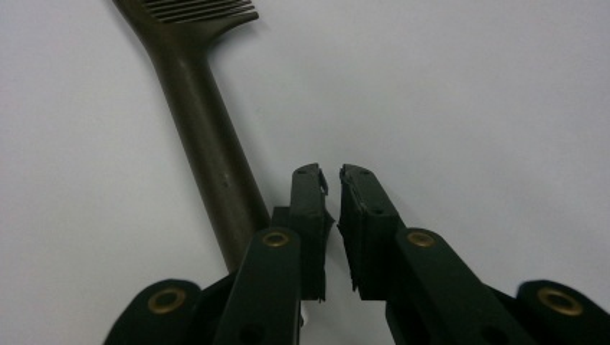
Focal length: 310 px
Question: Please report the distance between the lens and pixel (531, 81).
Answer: It's roughly 14.3 cm from the lens.

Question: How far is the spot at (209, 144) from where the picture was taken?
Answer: It's roughly 9.7 cm from the lens.

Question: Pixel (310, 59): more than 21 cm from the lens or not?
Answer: No

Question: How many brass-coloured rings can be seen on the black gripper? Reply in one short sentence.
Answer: There are four brass-coloured rings on the gripper.

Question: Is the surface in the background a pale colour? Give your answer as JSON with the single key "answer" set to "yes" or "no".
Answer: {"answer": "yes"}

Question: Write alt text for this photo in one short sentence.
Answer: A black gripper reaches over a dark comb-like tool with a long handle on a pale surface.

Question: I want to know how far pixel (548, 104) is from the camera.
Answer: That's 14.2 cm.

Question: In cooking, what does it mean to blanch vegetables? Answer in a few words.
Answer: Boil briefly, then cool quickly

